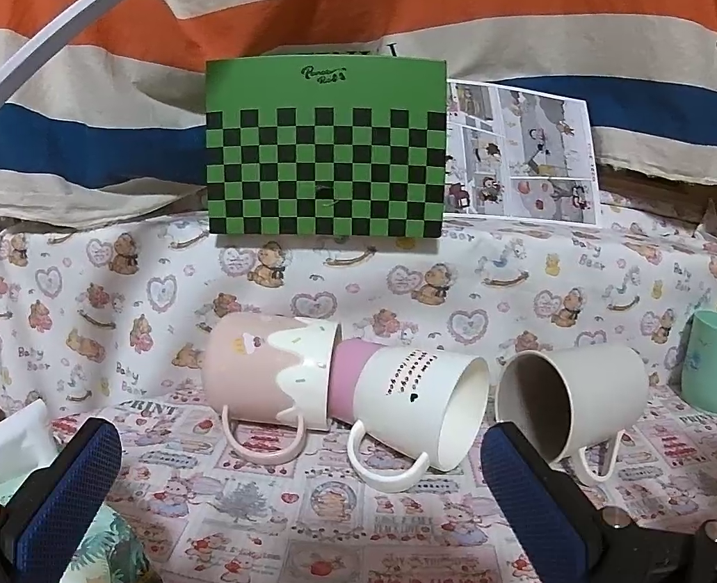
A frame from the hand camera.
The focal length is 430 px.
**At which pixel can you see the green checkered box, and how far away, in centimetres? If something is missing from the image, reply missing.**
(x=326, y=147), 28.7 cm

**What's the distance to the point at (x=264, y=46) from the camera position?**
33.8 cm

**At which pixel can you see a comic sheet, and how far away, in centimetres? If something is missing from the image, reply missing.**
(x=521, y=155), 42.7 cm

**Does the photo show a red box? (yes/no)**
no

